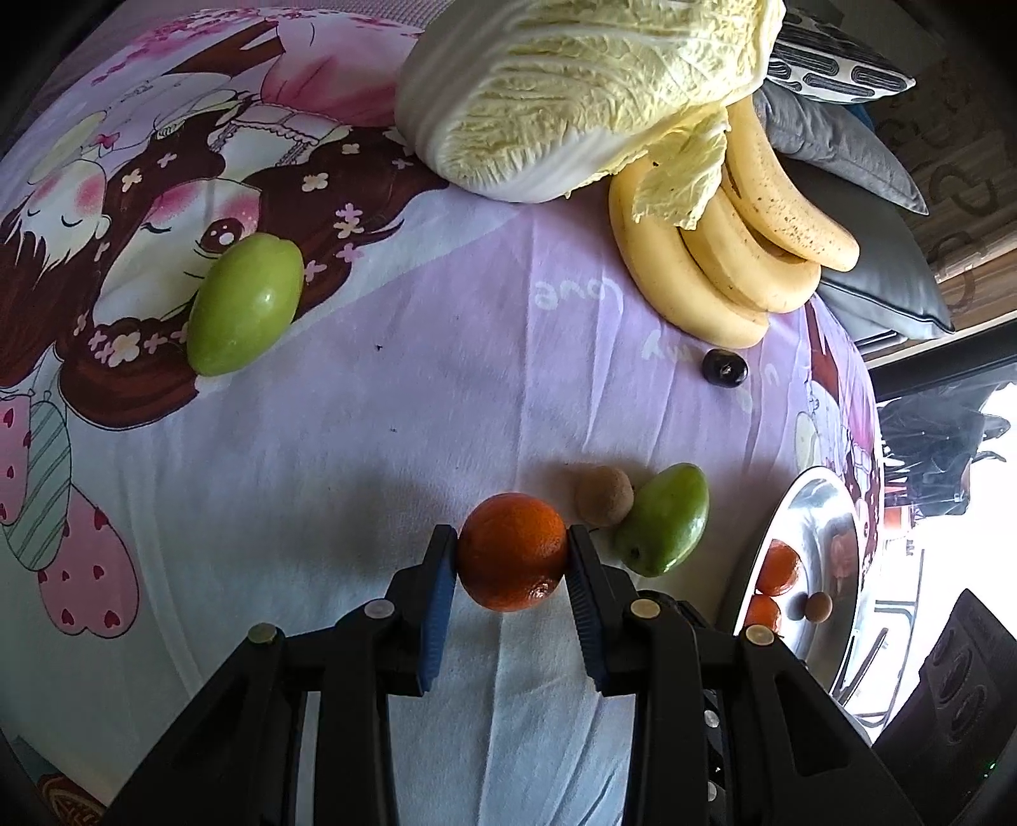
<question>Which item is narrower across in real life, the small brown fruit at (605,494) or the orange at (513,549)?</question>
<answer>small brown fruit</answer>
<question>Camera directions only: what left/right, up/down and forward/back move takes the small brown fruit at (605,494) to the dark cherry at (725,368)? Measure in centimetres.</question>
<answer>8.5 right / 6.1 up / 4.6 forward</answer>
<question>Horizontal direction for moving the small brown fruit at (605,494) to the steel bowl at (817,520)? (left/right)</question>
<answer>right</answer>
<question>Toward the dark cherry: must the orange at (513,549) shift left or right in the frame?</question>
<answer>right</answer>
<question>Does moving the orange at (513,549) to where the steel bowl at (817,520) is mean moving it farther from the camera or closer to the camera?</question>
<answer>farther</answer>
